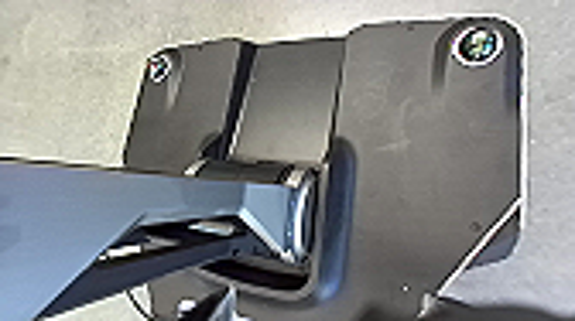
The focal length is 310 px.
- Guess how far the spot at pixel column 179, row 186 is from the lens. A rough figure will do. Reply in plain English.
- Seen from the camera, the spot at pixel column 179, row 186 lies at a depth of 0.22 m.
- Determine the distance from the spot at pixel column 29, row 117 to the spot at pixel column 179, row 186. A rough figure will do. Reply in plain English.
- From the spot at pixel column 29, row 117 to the spot at pixel column 179, row 186 it is 1.38 m.
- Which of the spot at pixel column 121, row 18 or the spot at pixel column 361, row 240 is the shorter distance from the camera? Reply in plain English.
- Between the spot at pixel column 121, row 18 and the spot at pixel column 361, row 240, the lens is nearest to the spot at pixel column 361, row 240.
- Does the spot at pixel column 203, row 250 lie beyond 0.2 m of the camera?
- Yes
